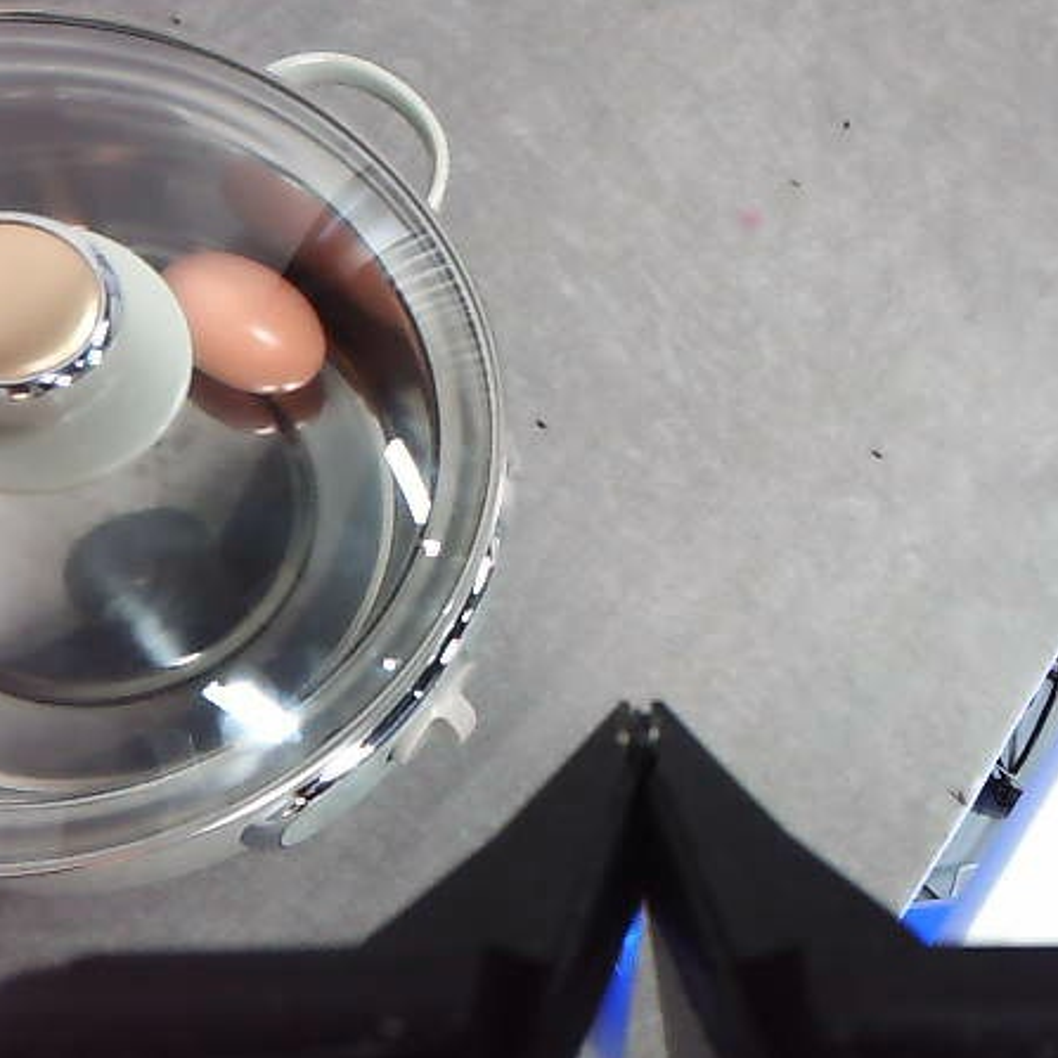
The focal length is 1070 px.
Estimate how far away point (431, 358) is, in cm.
33.0
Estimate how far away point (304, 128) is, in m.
0.33
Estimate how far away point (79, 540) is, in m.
0.39
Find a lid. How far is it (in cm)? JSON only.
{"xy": [166, 581], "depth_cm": 39.2}
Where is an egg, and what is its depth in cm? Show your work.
Location: (256, 332)
Endpoints: (226, 254), (276, 394)
Size in the image = sqrt((276 - 226)^2 + (394 - 254)^2) = 149 px
Actual size ≈ 4.7 cm
Distance from the camera = focal length * actual size / size in the image = 1070 * 4.7 / 149 = 33.8 cm
